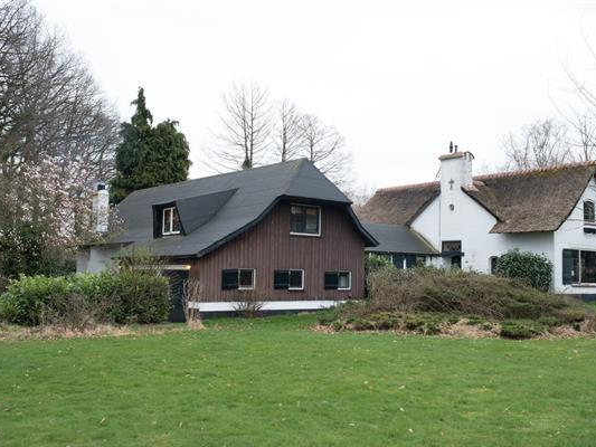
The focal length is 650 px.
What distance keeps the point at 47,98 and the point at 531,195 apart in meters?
23.9

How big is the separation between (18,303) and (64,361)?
7584 millimetres

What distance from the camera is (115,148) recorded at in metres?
42.3

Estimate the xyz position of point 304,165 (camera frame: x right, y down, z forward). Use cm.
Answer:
(26, -226, 2552)

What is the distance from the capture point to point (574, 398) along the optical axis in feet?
27.1

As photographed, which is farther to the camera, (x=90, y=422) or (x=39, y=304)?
(x=39, y=304)

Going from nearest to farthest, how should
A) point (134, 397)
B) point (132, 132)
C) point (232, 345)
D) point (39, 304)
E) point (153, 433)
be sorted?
point (153, 433)
point (134, 397)
point (232, 345)
point (39, 304)
point (132, 132)

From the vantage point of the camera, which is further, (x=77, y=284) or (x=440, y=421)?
(x=77, y=284)

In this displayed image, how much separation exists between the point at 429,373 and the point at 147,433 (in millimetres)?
4900

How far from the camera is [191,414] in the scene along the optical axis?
7273mm

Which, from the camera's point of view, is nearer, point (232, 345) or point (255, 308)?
point (232, 345)

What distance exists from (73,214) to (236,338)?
17.5 metres

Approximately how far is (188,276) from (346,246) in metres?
6.71

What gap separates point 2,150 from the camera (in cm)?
2855

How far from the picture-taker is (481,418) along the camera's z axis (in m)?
7.18

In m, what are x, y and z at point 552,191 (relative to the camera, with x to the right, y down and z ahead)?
(12.07, -1.51, 30.51)

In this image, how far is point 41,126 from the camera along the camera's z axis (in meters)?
31.7

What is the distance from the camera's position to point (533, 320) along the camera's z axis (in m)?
17.5

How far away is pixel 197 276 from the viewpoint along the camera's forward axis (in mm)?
21577

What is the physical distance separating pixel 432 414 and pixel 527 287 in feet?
42.3

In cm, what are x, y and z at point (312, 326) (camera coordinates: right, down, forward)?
(42, 299, 1876)

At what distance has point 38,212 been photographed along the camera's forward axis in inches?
1046

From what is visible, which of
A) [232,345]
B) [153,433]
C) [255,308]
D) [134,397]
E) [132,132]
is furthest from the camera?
[132,132]
